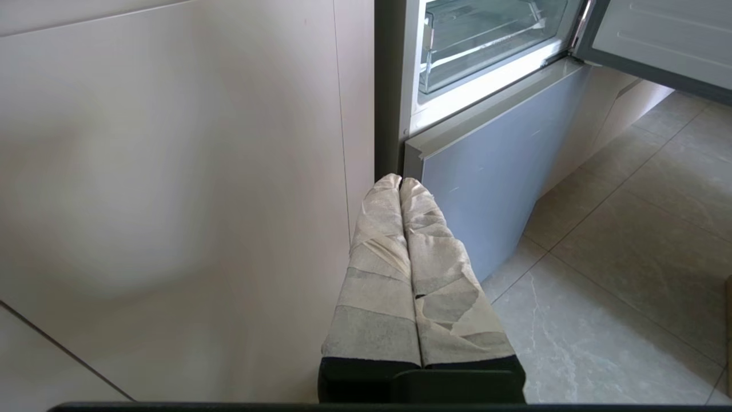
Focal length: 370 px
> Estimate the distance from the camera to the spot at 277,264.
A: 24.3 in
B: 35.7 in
A
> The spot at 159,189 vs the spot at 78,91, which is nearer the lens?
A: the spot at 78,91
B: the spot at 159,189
A
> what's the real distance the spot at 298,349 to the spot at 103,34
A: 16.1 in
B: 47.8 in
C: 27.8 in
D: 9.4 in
C
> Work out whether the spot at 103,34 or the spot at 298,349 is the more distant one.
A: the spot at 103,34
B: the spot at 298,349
B
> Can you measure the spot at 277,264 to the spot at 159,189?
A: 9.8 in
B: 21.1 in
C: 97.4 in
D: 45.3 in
A
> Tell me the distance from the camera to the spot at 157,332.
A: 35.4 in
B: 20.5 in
B
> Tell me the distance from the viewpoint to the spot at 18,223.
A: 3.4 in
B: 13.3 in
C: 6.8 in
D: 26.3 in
B
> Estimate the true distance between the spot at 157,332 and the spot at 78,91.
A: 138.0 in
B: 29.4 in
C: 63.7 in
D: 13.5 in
D
